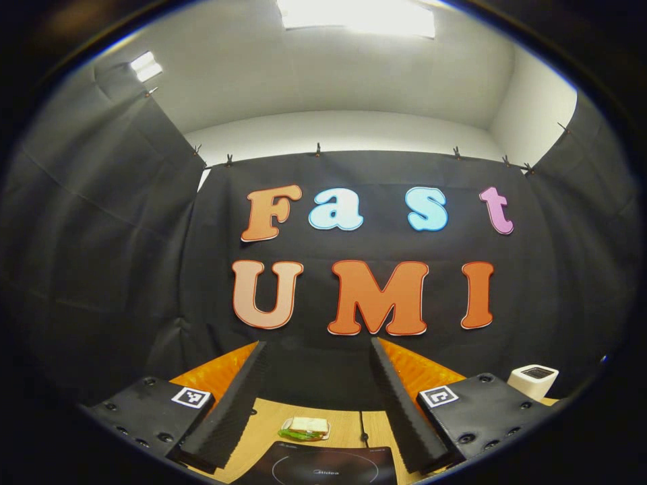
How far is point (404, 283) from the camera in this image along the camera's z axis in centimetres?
66.6

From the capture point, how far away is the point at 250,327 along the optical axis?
694 mm

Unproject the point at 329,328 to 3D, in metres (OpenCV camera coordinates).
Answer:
(0.021, 0.320, 0.647)

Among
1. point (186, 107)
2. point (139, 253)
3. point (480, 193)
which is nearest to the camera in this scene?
point (139, 253)

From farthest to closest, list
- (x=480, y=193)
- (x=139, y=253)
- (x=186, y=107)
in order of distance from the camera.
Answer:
(x=186, y=107) → (x=480, y=193) → (x=139, y=253)

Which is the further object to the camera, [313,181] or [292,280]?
[313,181]

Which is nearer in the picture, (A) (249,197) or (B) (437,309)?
(B) (437,309)

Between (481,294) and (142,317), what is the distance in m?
1.19

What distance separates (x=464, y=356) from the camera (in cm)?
51.3

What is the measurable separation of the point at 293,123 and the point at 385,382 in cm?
275.5

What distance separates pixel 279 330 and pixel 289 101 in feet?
8.84

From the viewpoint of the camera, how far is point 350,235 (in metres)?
0.79

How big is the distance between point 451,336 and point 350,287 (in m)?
0.41

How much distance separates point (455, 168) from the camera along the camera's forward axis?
2.882ft

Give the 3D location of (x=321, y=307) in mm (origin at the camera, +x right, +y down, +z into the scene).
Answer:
(-4, 247, 684)

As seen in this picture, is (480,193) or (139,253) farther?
(480,193)

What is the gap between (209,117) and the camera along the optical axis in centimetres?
207.2

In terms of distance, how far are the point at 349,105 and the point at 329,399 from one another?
304.7 cm

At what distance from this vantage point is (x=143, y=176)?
23.11 inches

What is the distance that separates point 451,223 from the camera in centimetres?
74.0

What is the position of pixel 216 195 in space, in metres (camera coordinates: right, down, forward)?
(-0.550, -0.282, 0.981)

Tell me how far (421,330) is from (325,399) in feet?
1.44

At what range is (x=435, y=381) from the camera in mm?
77
